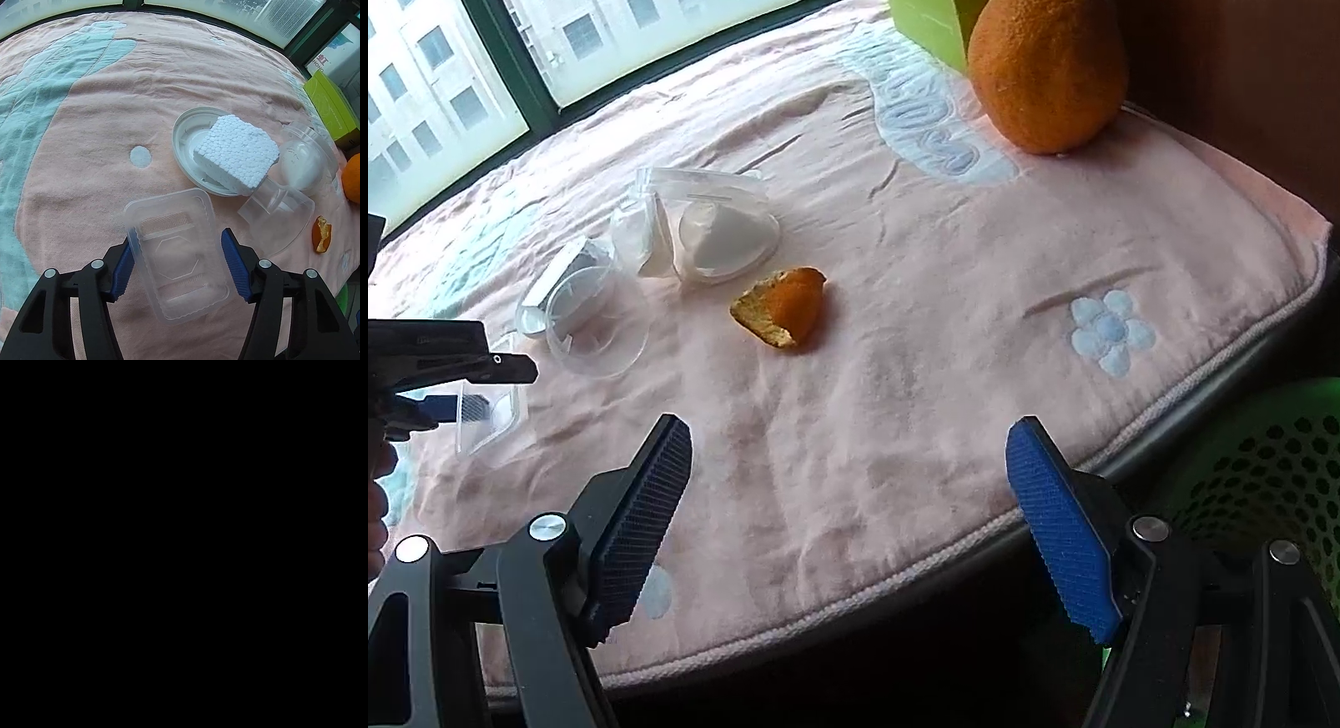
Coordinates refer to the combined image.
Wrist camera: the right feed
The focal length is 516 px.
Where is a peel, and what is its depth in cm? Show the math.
Pixel: (783, 308)
Endpoints: (760, 339), (811, 267)
Span in the image = √((811 - 760)² + (339 - 267)²) = 88 px
Physical span ≈ 4.5 cm
Distance from the camera = focal length · physical span / span in the image = 516 · 4.5 / 88 = 26.4 cm
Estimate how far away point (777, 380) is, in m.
0.24
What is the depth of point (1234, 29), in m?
0.20
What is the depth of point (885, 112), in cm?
41.3
